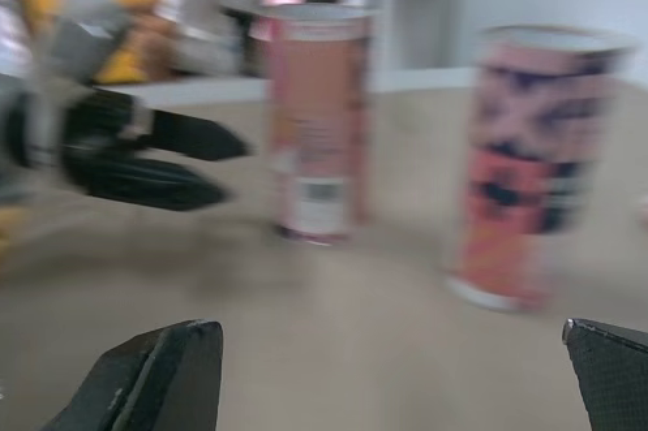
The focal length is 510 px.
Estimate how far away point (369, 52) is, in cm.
33.0
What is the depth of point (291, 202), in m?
0.368
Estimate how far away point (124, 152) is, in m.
0.327
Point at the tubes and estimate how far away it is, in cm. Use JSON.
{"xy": [533, 155], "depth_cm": 26.5}
